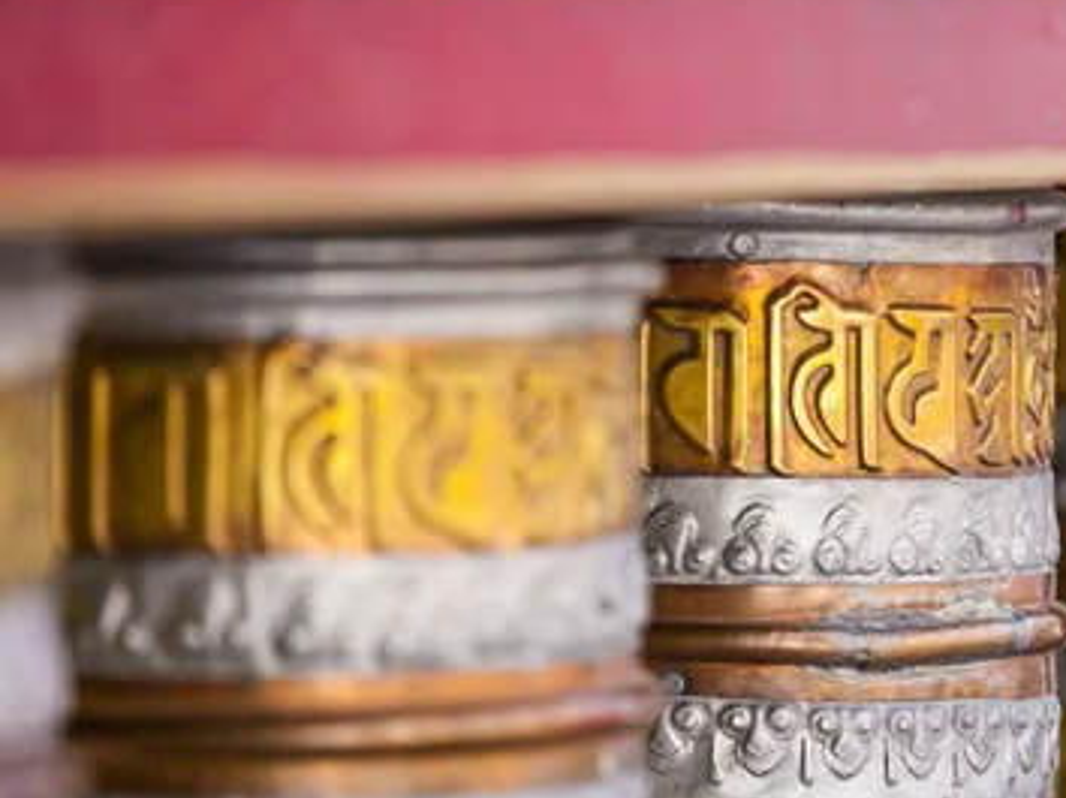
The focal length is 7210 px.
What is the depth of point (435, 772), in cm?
273.4
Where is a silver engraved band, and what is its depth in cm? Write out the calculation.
Pixel: (353, 612)
Edge pixels: (70, 624), (642, 600)
Span in pixels = √((642 − 70)² + (624 − 600)²) = 573 px
Real span ≈ 21.5 cm
Depth = focal length × real span ÷ span in pixels = 7210 × 21.5 ÷ 573 = 270.5 cm
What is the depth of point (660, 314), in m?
3.147
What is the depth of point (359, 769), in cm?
271.1
